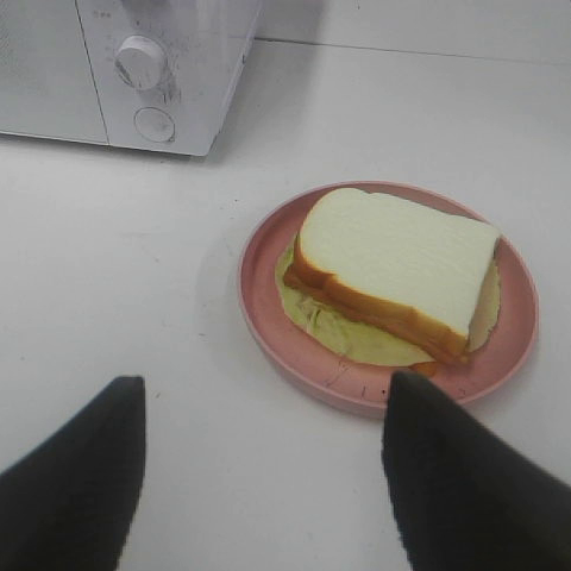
to point at the microwave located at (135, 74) how must the gripper move in left right and up down
Answer:
left: 92 mm, up: 45 mm
to point at the round button located at (155, 125) how must the gripper move in left right and up down
Answer:
left: 86 mm, up: 1 mm
Left or right of the claw is the pink plate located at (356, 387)?
Answer:
right
